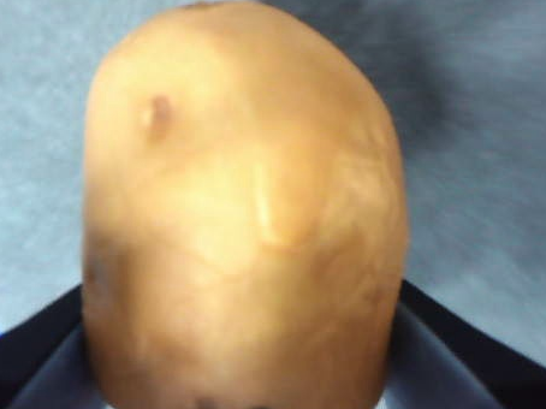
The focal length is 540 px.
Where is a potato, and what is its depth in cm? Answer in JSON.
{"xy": [244, 229], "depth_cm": 7.1}
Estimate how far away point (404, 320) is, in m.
0.103
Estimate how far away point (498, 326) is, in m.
0.155
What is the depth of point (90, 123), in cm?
9.0
